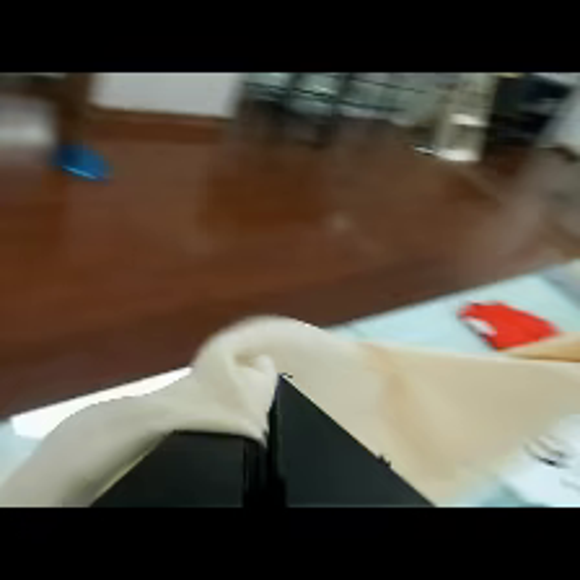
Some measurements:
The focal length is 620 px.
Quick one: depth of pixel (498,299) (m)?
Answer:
1.517 meters
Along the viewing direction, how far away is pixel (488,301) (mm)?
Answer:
1484 millimeters
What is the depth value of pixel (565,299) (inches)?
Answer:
66.0 inches
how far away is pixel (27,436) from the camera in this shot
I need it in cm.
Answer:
76.5 centimeters
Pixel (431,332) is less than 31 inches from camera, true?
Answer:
no
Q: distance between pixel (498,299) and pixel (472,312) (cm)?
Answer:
15.9 centimeters
